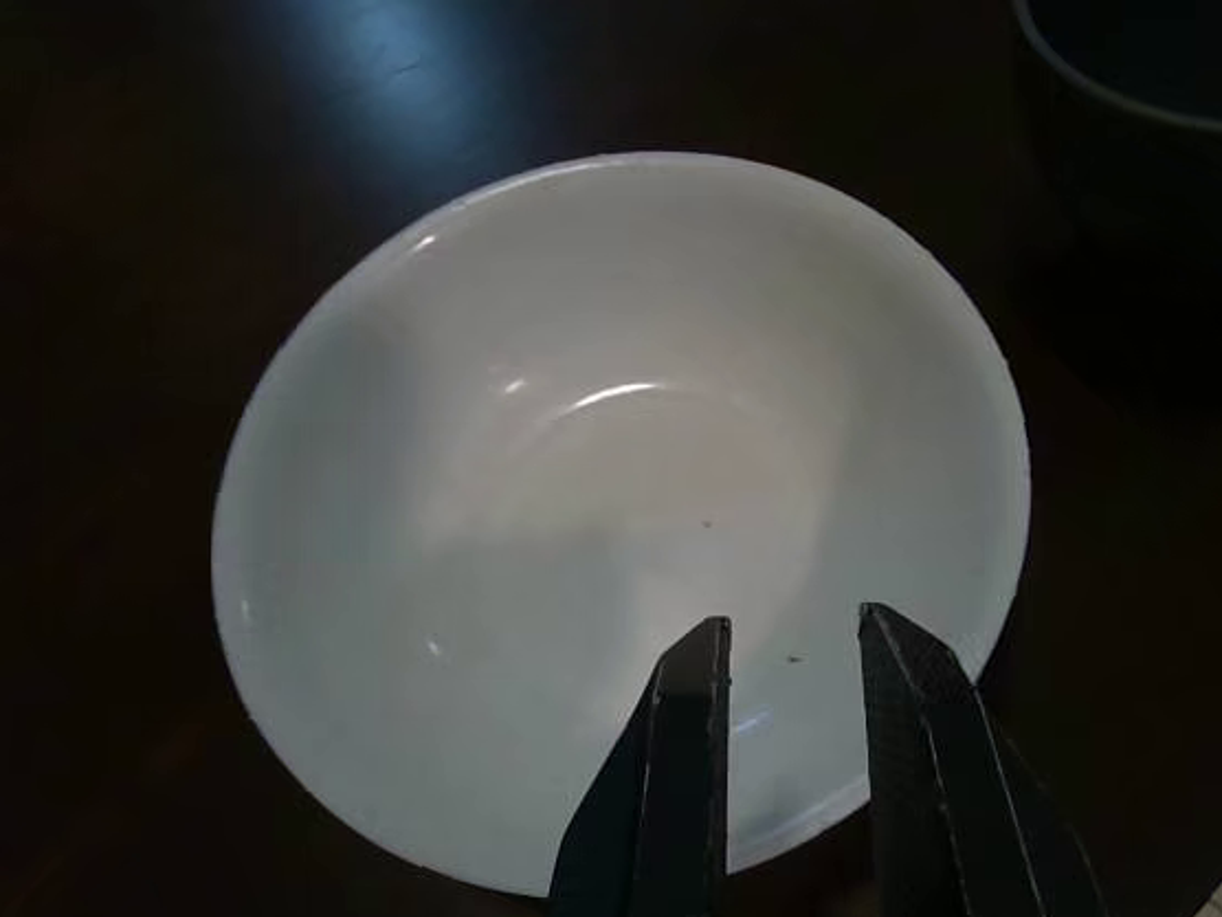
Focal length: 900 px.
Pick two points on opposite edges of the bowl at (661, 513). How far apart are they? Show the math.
Actual size ≈ 15.4 cm
Edge pixels: (213, 570), (1026, 468)
Size in the image = √((1026 − 213)² + (570 − 468)²) = 819 px
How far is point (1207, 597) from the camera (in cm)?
20.5
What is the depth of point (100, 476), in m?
0.25
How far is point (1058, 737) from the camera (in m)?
0.20
